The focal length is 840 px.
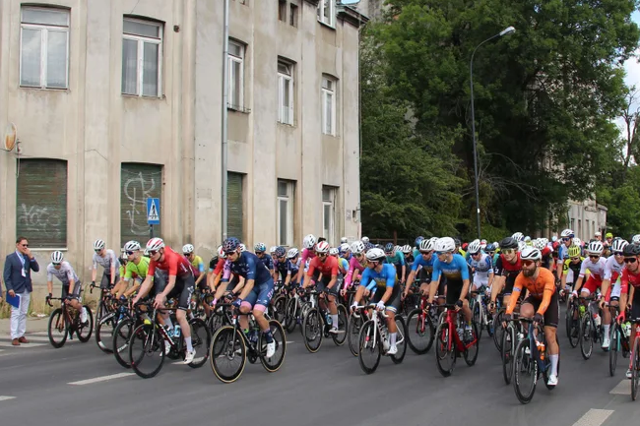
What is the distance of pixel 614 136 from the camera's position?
38.6 m

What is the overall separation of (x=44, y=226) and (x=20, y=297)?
19.5ft

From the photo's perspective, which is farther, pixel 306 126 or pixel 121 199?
pixel 306 126

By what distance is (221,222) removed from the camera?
77.4 ft

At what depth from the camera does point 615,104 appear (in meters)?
37.9

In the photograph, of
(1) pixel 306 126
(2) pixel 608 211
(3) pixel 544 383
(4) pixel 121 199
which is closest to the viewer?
(3) pixel 544 383

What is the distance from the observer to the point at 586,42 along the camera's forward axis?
120 ft

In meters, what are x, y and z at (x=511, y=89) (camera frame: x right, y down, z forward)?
(8.87, -5.75, 38.46)

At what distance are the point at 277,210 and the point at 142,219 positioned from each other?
17.4 ft

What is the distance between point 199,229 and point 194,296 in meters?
7.90

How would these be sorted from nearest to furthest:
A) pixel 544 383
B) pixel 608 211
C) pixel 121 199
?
pixel 544 383
pixel 121 199
pixel 608 211

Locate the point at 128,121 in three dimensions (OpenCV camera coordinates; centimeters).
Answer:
(-495, -237, 2226)

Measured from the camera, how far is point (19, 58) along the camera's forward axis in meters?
21.2

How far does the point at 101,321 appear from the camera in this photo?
42.2 ft

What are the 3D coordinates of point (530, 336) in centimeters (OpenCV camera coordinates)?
(233, 138, 915)

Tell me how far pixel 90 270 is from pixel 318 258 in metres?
9.17

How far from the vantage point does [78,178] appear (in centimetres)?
2140

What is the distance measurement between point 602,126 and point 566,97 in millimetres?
2112

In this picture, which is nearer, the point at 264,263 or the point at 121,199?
the point at 264,263

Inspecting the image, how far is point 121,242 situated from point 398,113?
682 inches

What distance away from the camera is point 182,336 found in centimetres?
1179

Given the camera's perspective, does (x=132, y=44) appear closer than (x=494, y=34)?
Yes

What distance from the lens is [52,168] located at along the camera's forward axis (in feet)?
70.1
